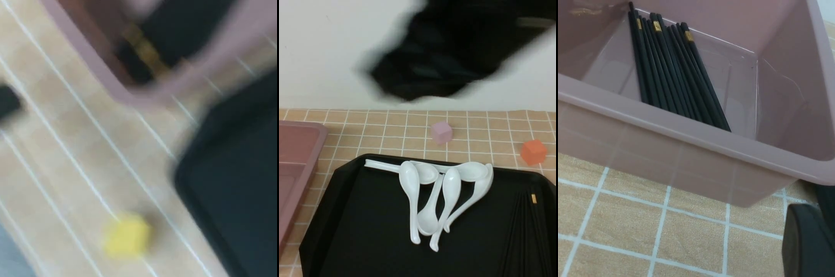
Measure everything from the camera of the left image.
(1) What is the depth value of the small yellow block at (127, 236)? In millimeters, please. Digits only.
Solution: 463
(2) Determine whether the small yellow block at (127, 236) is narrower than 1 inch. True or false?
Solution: false
